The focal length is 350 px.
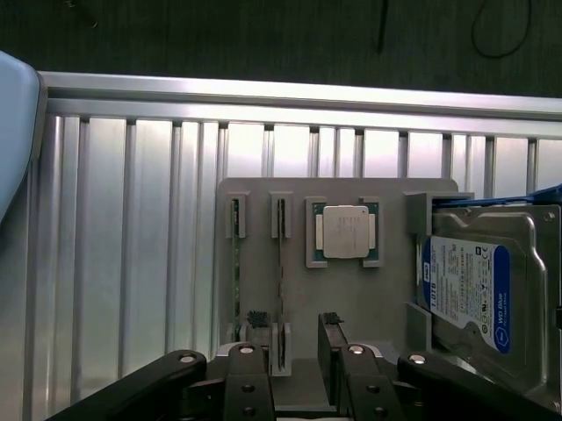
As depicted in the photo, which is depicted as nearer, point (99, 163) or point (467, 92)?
point (99, 163)

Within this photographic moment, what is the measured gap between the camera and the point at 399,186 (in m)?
0.298

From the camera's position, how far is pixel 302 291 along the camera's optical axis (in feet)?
0.958

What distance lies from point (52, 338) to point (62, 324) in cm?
1.5

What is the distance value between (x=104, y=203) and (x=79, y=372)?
0.147 m

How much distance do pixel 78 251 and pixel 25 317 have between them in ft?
0.236

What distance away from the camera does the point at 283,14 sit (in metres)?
1.143

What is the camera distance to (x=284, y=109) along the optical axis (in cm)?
30.1

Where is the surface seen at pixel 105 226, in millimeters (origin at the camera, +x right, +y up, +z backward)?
(-149, -10, -295)

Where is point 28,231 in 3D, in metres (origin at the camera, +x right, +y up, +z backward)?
(-0.215, -0.015, -0.292)

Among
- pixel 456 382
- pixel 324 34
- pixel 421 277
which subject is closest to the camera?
pixel 456 382

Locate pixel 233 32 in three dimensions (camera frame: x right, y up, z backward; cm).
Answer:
(-15.5, 59.9, -113.1)

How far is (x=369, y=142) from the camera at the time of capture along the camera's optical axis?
0.304 meters

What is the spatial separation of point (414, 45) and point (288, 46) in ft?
1.419

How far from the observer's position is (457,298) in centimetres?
22.9

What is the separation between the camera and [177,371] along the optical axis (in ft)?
0.303

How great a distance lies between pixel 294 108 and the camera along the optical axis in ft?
0.994

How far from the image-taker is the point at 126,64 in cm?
110.7

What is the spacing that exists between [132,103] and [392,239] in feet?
0.830

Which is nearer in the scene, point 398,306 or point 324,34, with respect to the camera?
point 398,306

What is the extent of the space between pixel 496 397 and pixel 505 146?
294 millimetres

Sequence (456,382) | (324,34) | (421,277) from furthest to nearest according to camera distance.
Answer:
(324,34)
(421,277)
(456,382)

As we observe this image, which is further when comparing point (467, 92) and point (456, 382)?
point (467, 92)
